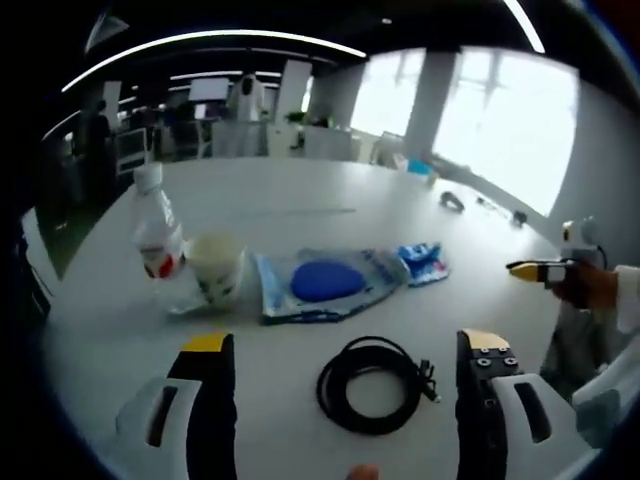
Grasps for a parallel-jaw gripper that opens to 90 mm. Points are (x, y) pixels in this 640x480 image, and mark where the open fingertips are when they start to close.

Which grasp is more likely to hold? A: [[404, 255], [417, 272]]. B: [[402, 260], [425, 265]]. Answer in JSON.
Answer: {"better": "A", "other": "slips"}

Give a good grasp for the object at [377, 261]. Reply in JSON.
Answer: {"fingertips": [[403, 253], [418, 274]]}

